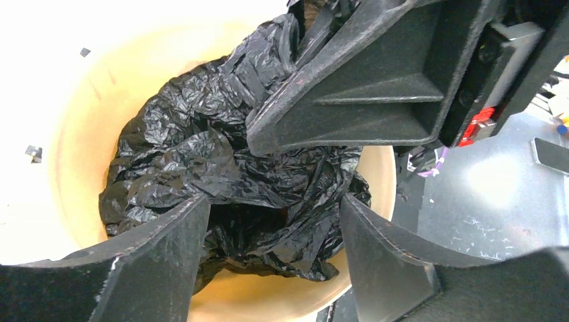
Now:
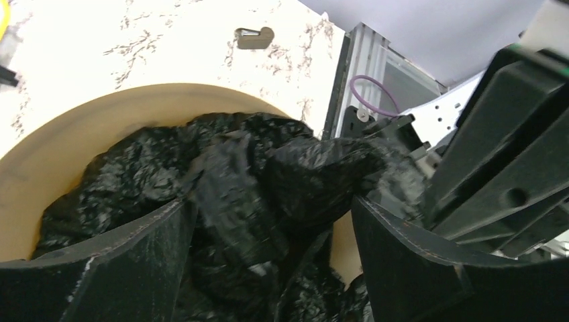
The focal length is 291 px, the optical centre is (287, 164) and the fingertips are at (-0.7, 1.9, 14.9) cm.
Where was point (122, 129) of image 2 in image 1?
[188, 62]
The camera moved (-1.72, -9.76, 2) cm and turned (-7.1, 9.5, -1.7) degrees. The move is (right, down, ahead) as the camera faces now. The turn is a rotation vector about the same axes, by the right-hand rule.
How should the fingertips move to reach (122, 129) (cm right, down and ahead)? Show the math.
In image 1: (188, 62)
Lens distortion: small
Corrected for the turn = (188, 62) rotated by (7.1, -9.5, 1.7) degrees = (127, 5)
Disparity in y = 5 - 129 = -124 px
Pixels from centre = 5 - 164 = -159 px
Depth = (focal length × move down - pixels from centre × move ahead) / disparity = (291 × (-9.76) - (-159) × 2) / (-124) = (-2840.16 - (-318)) / (-124) = -2522.16 / (-124) = 20.3 cm
Right of the camera = (x - centre x) × depth / focal length = (122 - 287) × 20.3 / 291 = -11.5 cm
Down from the camera = (y - centre y) × depth / focal length = (129 - 164) × 20.3 / 291 = -2.4 cm
Offset = (right, down, depth) - fingertips = (-11.5, -2.4, 20.3) - (-0.7, 1.9, 14.9) = (-10.8, -4.3, 5.4) cm
Between the fingers? no
